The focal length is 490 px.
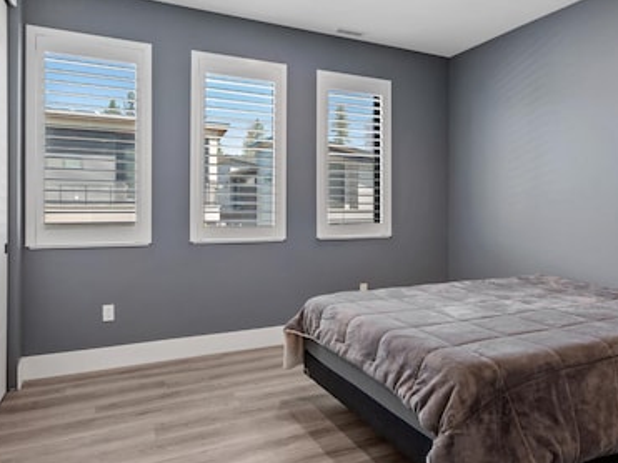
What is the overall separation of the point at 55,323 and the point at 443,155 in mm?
3725

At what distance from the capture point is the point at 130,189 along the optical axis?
389cm

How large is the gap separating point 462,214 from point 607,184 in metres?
1.68

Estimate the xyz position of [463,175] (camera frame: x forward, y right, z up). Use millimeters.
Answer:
(4823, 1590, 575)

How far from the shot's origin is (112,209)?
384 cm

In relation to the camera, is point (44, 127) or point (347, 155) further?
point (347, 155)

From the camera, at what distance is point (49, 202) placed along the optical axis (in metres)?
3.70

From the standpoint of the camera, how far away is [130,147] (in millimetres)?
3877

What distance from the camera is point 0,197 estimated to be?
3.17 metres

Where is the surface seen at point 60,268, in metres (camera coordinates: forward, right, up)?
(3.76, -1.72, -0.25)

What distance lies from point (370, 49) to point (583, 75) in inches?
79.2

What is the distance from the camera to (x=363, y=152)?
4727mm

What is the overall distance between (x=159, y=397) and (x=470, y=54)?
406cm

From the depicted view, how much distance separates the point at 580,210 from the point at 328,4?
2539 millimetres

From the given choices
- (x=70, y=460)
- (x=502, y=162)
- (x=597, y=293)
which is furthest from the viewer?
(x=502, y=162)

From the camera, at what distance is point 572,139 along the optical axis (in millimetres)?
3581

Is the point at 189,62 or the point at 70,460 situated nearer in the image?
the point at 70,460

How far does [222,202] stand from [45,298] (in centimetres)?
139

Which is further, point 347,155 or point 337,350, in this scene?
point 347,155

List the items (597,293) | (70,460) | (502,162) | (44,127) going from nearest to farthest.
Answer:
1. (70,460)
2. (597,293)
3. (44,127)
4. (502,162)

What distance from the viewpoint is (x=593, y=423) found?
1.88 metres

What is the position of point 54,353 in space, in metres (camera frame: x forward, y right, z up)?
(3.75, -1.74, -0.84)

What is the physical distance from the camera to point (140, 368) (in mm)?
3856
